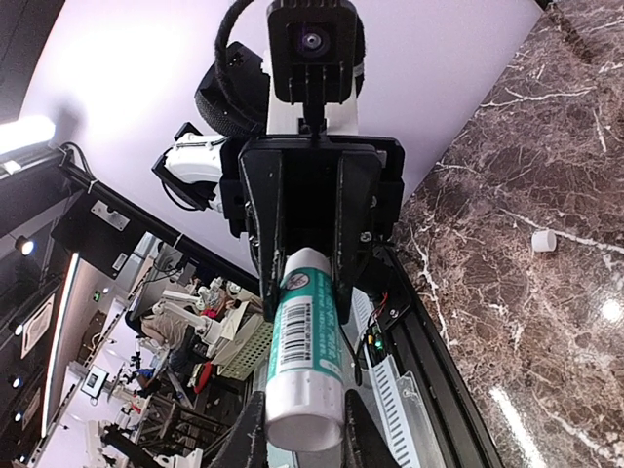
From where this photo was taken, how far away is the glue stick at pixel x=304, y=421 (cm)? ~7.7 cm
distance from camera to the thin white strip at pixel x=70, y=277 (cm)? ~410.3 cm
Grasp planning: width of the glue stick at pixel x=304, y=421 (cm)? ~2.1 cm
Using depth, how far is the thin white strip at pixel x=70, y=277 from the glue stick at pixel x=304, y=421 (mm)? ~5327 mm
